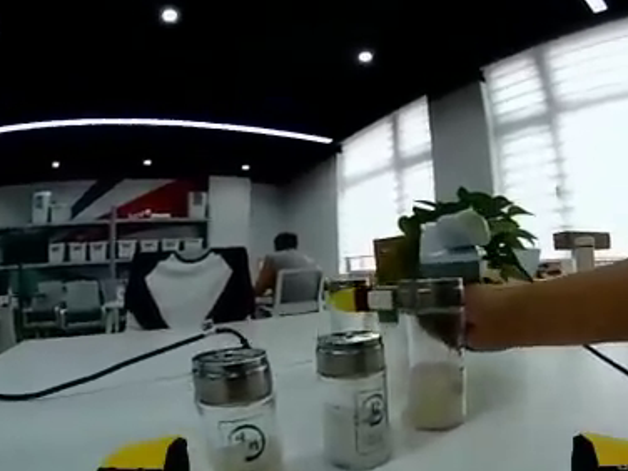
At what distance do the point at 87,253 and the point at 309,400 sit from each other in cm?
490.4

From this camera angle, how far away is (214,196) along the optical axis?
17.148 ft

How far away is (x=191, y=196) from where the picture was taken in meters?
4.95

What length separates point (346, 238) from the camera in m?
4.41

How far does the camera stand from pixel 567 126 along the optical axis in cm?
197.3

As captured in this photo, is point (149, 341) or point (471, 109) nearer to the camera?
point (149, 341)

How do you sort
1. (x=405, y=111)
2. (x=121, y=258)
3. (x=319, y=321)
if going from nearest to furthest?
(x=319, y=321) < (x=405, y=111) < (x=121, y=258)

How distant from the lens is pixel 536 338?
0.26m

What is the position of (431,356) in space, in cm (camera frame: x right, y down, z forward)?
(8.7, 9.0, 24.1)

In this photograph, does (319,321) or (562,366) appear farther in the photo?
(319,321)

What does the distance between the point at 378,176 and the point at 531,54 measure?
7.094ft

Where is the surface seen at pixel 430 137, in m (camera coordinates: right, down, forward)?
(1.078, -0.973, 3.186)

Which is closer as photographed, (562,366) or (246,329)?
(562,366)

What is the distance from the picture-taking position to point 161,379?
42.9cm

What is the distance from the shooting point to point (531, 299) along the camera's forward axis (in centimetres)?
26.6

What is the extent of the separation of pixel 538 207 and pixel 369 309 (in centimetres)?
240.8

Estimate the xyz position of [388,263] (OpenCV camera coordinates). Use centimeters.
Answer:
(24.5, 9.0, 113.9)

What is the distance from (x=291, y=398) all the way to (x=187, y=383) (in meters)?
0.16

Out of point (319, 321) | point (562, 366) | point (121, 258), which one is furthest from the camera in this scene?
point (121, 258)

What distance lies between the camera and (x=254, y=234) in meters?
5.44

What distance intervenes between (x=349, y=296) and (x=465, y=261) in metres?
0.14

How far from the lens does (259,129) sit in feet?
12.62

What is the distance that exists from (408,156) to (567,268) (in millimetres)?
2269
